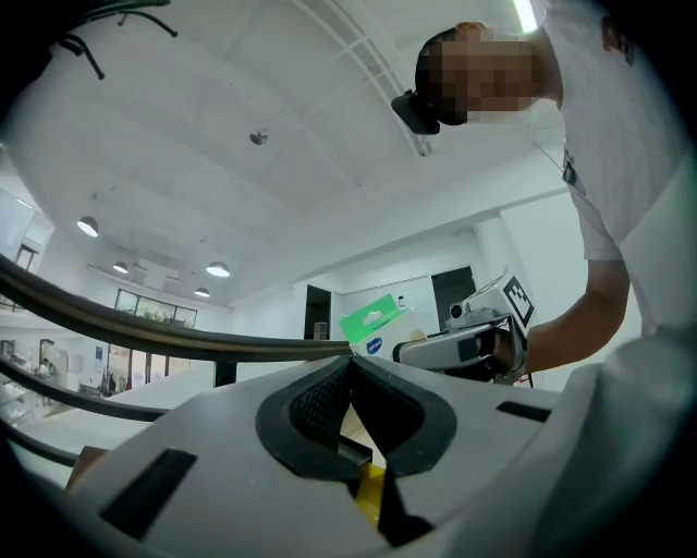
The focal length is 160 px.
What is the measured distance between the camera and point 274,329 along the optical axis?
4510mm

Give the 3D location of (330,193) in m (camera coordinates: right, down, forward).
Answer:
(-0.511, -2.029, 3.667)

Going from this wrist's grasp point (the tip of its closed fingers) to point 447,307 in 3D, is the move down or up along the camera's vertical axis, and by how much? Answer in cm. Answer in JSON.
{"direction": "down", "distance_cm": 78.6}

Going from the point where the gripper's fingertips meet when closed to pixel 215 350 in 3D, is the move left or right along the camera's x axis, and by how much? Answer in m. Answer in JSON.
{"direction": "left", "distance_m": 0.379}

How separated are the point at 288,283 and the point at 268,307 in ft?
4.835

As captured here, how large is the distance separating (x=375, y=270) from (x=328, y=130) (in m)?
3.891

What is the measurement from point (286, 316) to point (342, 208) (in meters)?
3.155

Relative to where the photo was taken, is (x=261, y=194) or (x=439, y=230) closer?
(x=439, y=230)

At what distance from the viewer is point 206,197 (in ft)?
10.275

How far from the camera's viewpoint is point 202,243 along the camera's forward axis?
4.425 metres

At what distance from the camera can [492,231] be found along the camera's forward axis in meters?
2.440

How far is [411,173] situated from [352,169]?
1.244 metres

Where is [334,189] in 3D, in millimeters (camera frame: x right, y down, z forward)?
(-397, -2084, 3562)

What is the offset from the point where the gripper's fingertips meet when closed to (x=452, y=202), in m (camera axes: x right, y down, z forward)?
(1.481, -1.180, 1.981)

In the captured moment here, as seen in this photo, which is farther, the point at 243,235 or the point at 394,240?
the point at 243,235

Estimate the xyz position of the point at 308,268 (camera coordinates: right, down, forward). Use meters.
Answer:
(-0.962, -0.211, 3.595)

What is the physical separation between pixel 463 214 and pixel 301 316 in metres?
4.162

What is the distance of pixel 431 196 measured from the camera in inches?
90.73

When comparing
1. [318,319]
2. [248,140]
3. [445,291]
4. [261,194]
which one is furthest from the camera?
[318,319]

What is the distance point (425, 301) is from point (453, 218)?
8.800 feet

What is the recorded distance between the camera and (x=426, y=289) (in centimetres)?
425.9

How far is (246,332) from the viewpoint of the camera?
5.561 m

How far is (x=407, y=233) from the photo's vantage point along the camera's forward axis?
2.426 m

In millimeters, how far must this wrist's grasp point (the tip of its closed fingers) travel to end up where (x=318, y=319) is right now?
5247

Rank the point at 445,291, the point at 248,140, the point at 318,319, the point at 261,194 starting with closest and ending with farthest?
the point at 248,140 → the point at 261,194 → the point at 445,291 → the point at 318,319

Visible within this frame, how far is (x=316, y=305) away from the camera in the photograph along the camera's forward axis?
5.129m

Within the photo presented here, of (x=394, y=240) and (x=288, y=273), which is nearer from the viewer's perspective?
(x=394, y=240)
